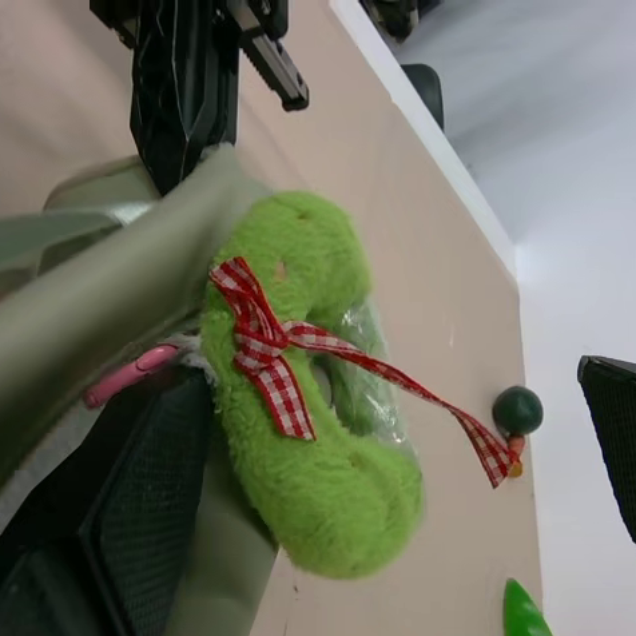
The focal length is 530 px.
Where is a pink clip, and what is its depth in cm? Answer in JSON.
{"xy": [159, 357], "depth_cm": 9.4}
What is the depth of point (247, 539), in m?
0.105
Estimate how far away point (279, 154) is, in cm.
41.3
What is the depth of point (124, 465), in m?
0.064
